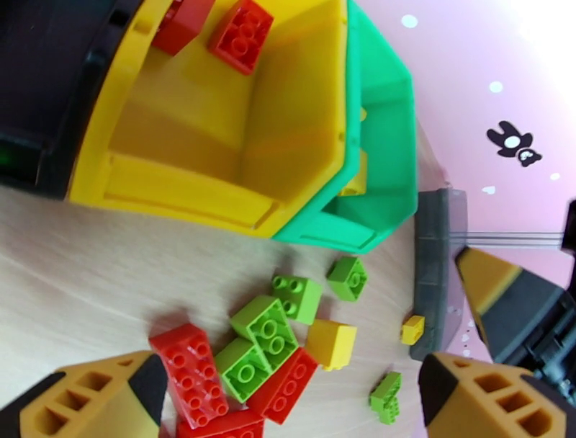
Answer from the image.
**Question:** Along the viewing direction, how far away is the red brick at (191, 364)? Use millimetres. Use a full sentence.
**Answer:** In camera coordinates, the red brick at (191, 364) has a depth of 154 mm.

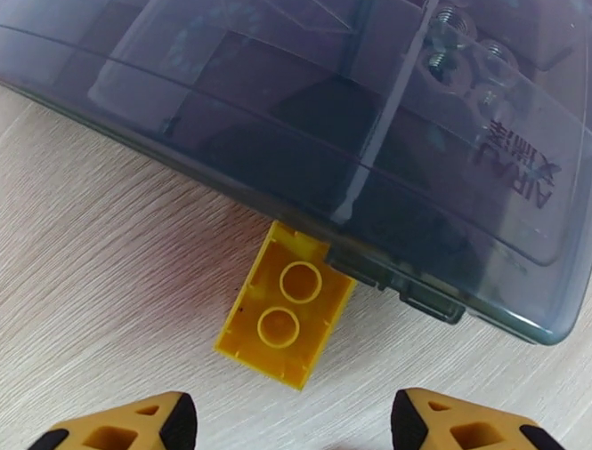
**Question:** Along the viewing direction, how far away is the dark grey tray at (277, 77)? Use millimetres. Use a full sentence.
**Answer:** In camera coordinates, the dark grey tray at (277, 77) has a depth of 84 mm.

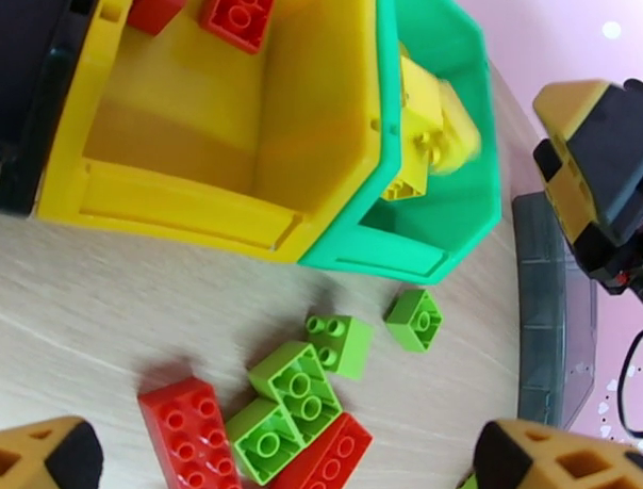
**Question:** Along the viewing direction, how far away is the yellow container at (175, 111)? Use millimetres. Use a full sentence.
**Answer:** In camera coordinates, the yellow container at (175, 111) has a depth of 201 mm.

